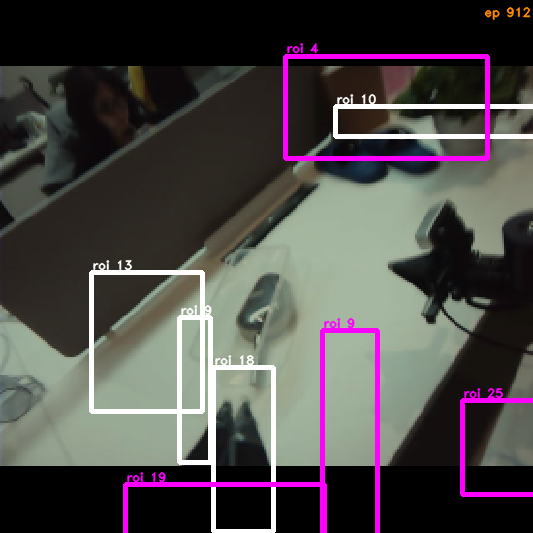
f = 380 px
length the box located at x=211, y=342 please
13.0 inches
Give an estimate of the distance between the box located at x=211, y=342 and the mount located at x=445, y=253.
19.4 inches
